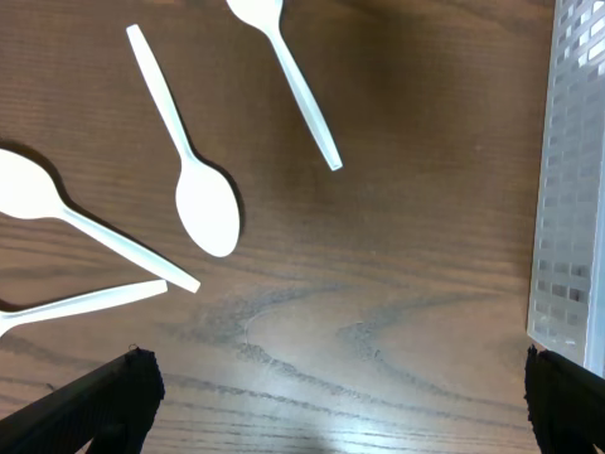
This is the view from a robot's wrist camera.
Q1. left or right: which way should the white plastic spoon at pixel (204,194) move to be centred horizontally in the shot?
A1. right

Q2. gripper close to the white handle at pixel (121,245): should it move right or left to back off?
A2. right

